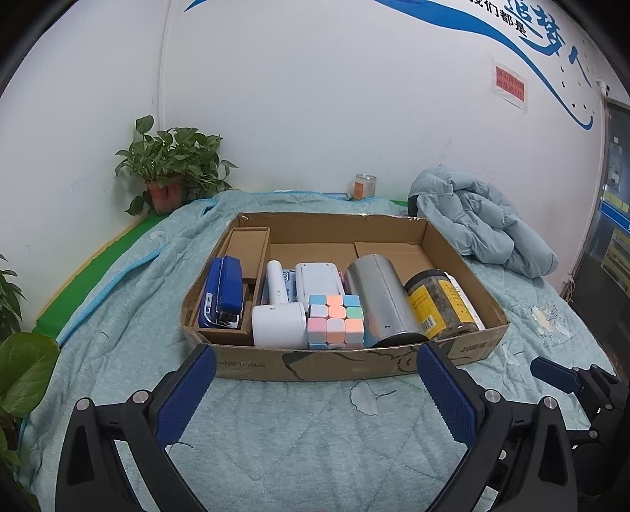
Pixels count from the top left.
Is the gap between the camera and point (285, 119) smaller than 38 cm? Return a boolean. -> false
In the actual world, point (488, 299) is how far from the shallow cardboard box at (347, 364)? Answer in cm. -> around 25.5 cm
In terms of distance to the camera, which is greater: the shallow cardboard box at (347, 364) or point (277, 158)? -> point (277, 158)
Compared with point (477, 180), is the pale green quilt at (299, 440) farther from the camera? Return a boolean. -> false
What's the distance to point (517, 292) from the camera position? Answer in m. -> around 0.432 m
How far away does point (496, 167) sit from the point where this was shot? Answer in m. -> around 0.895 m
